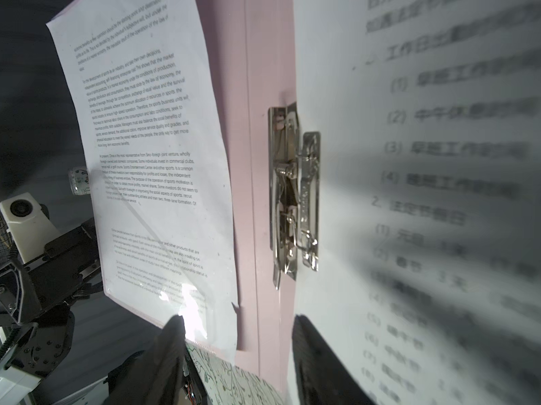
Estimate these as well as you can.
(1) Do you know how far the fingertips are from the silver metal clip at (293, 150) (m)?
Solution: 0.086 metres in a straight line.
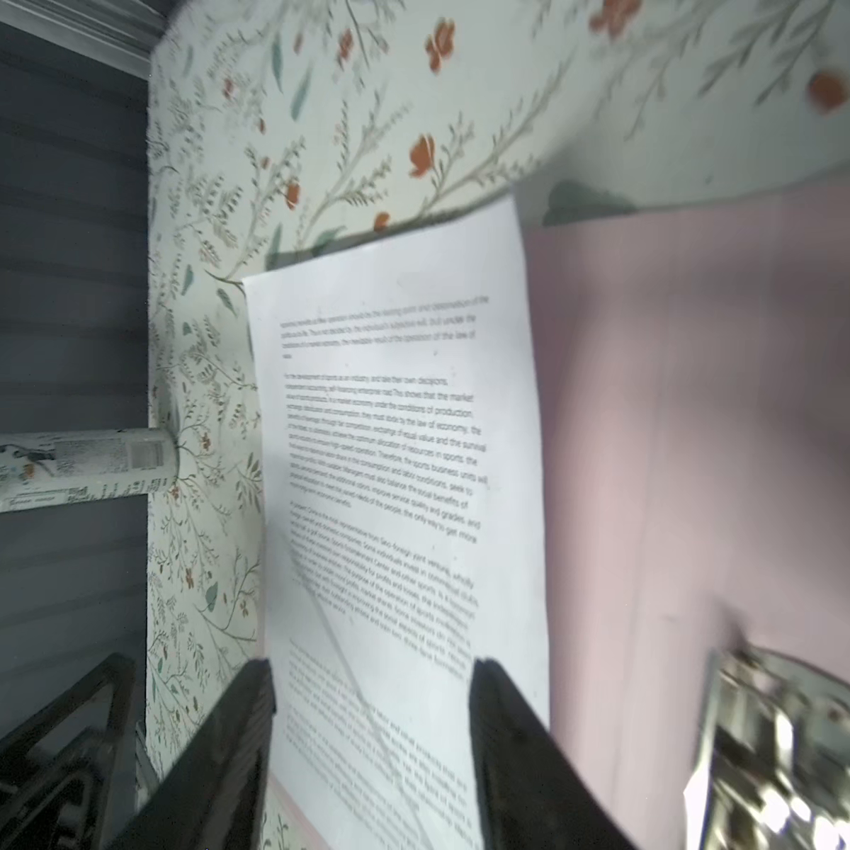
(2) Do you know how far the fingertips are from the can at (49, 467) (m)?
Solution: 0.377 metres in a straight line.
